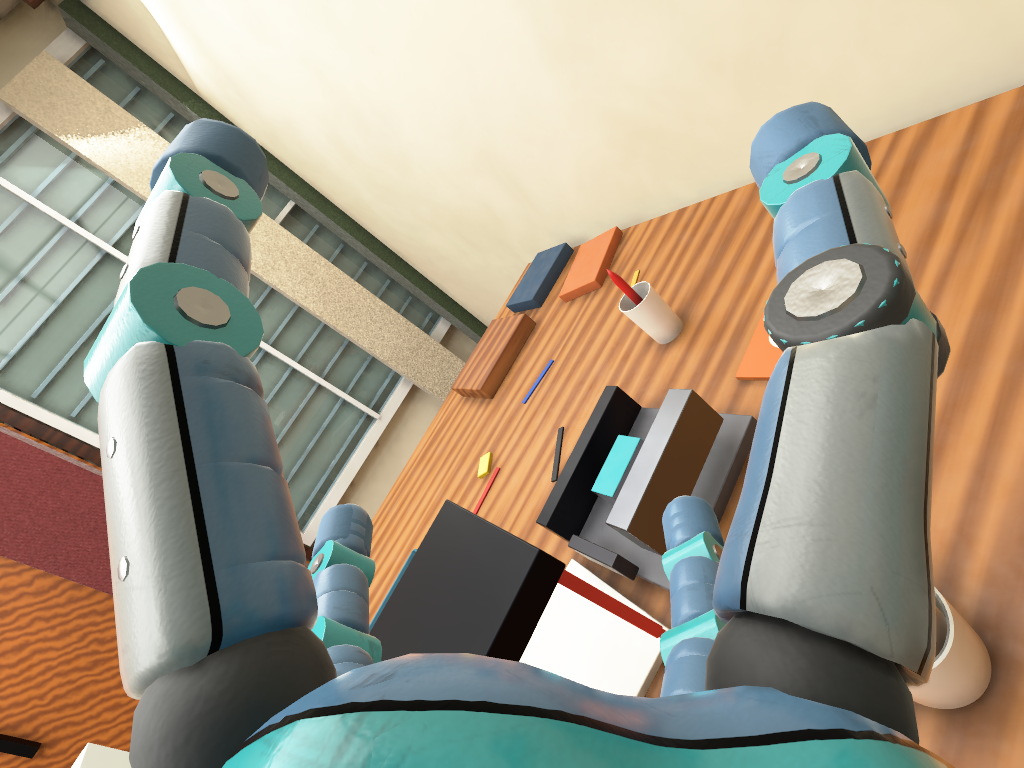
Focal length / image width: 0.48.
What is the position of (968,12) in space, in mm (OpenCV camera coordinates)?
(630, -513, 709)

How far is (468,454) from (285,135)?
5.101 feet

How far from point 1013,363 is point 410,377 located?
7.612 ft

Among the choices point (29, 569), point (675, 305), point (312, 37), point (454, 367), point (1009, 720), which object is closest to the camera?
point (1009, 720)

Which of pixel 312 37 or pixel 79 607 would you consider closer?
pixel 312 37

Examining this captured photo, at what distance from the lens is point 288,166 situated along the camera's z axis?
7.398 feet

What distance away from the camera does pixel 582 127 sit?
4.039 ft

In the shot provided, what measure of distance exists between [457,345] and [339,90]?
1.514 m

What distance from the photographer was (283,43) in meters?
1.523

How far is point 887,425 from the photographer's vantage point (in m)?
0.049

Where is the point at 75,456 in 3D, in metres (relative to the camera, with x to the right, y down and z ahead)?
(-1.710, 0.284, 2.013)

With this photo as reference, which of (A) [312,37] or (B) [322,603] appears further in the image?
(A) [312,37]

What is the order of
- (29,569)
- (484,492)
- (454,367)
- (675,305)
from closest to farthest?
(675,305), (484,492), (29,569), (454,367)

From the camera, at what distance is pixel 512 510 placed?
1042 millimetres

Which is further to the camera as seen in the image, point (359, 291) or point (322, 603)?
point (359, 291)

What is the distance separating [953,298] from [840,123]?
0.713 m

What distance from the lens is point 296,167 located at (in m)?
2.223

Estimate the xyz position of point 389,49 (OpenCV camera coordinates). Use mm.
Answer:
(-316, -863, 1326)

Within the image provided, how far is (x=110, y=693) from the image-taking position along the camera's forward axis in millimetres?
2042

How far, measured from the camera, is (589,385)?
1.091 meters

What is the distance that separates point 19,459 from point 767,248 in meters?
2.454

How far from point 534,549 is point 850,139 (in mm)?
350

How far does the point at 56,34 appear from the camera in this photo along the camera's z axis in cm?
203.8
